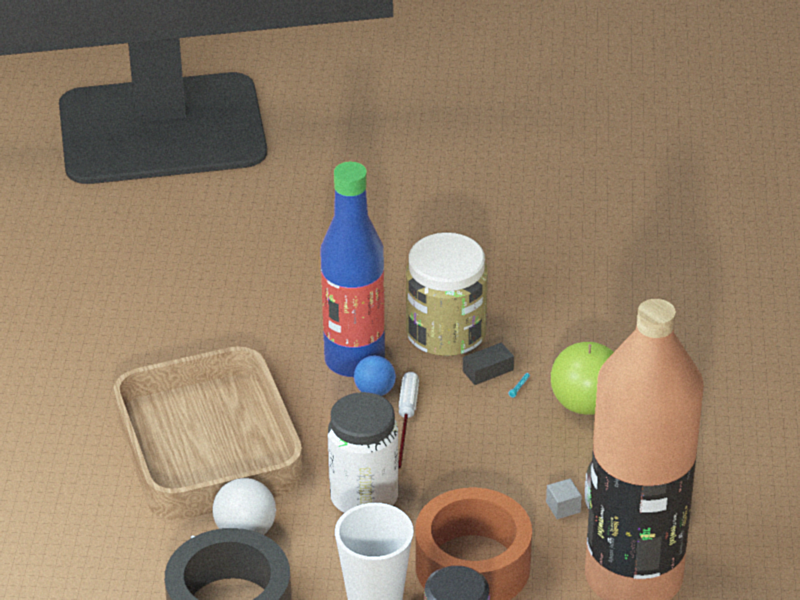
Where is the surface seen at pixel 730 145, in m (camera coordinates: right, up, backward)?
(0.362, 0.169, -2.609)

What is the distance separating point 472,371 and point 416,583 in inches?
10.56

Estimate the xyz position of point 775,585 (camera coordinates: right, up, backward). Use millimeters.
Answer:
(334, -254, -2122)

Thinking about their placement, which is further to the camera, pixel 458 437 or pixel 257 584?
pixel 458 437

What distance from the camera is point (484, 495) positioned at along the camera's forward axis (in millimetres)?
2141

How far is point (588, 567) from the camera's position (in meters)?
2.114

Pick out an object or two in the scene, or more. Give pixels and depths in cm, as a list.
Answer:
- bottle [643, 462]: 198.3 cm
- screwdriver [407, 405]: 227.9 cm

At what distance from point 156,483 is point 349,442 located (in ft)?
0.685

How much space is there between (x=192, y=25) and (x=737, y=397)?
713 millimetres

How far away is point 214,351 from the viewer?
2307 millimetres

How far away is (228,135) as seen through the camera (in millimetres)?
2611

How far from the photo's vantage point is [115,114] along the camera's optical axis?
2.641 meters

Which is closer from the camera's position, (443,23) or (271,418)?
(271,418)

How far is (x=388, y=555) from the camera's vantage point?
79.87 inches

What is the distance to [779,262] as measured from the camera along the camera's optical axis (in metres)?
2.459

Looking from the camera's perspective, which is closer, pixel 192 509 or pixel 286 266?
pixel 192 509

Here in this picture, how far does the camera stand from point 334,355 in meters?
2.321

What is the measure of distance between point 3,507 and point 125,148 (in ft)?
1.758
